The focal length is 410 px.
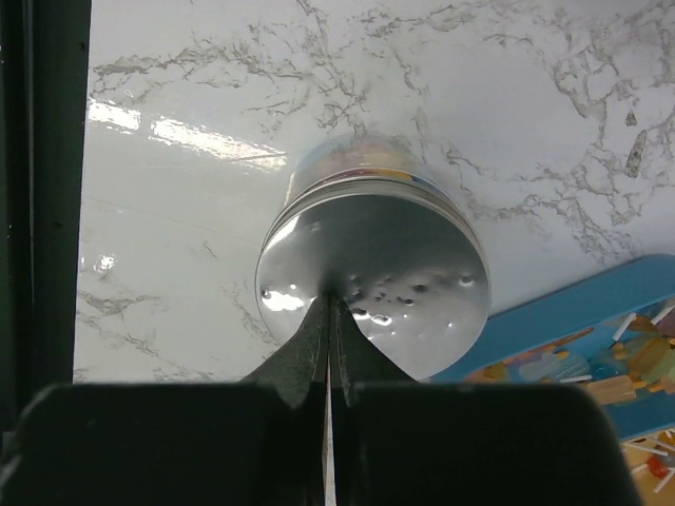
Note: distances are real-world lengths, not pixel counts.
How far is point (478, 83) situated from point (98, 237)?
236 millimetres

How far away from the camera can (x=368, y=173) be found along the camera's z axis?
146mm

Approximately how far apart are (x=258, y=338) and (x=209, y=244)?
0.07 m

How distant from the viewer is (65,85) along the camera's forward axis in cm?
21.6

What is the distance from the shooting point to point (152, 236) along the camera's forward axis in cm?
25.0

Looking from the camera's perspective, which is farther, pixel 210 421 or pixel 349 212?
pixel 349 212

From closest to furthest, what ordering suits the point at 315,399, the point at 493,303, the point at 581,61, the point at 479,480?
the point at 479,480
the point at 315,399
the point at 581,61
the point at 493,303

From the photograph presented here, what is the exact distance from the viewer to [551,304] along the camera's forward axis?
0.836ft

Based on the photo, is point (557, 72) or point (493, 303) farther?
point (493, 303)

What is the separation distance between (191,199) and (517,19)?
0.649 feet

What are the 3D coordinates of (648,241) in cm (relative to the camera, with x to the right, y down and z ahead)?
(19.4, -0.7, 25.3)

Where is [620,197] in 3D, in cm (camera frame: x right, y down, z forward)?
(16.8, -3.3, 24.1)

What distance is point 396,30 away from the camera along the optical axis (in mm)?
205

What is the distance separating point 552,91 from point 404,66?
80 millimetres

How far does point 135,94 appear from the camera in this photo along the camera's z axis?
21.7cm

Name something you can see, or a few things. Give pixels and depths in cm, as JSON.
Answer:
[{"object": "round tin", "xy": [374, 286], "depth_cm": 14.7}]

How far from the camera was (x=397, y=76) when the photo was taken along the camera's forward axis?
0.21 metres

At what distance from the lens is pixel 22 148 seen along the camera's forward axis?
0.23 m
